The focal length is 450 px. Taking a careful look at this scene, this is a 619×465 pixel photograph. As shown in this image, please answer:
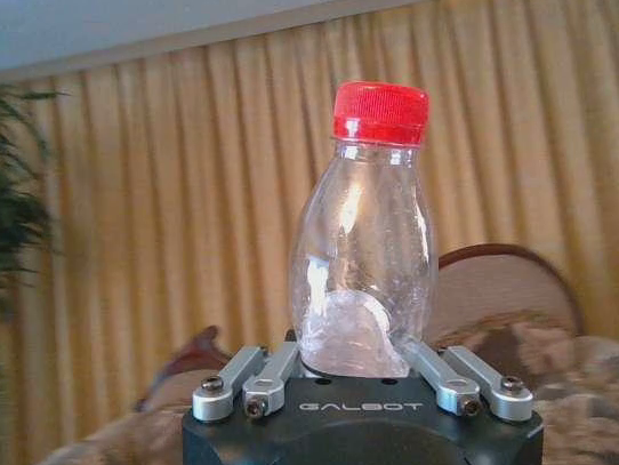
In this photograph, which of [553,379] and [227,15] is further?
[227,15]

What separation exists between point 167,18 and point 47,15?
1.600 ft

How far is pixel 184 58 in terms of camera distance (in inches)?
96.52

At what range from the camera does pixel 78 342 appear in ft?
7.979

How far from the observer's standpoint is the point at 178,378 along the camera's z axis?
172.5cm

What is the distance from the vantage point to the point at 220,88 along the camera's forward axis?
2.401m

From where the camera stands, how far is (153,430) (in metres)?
1.465

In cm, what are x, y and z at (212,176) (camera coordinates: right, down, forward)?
(-50.4, -29.4, 237.0)

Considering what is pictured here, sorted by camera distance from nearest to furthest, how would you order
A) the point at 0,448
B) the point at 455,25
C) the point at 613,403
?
the point at 613,403 < the point at 0,448 < the point at 455,25

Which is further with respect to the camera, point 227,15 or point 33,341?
point 33,341

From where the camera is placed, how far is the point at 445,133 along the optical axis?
2.202 meters

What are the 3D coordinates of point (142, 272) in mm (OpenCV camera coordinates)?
(-888, 214, 2405)

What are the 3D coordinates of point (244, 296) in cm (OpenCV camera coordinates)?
(-32.6, 32.7, 229.4)

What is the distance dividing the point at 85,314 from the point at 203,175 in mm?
994

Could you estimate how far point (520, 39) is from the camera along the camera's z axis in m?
2.170

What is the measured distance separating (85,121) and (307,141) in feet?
4.175

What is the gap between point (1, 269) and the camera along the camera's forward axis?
1.907 m

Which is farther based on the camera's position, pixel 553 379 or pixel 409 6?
pixel 409 6

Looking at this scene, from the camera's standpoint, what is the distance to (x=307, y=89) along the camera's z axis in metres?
2.312

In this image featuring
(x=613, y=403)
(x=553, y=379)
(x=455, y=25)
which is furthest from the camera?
(x=455, y=25)

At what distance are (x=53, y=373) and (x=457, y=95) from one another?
2.576 meters

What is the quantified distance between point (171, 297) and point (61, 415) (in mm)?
882

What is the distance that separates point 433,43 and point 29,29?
188.9 cm
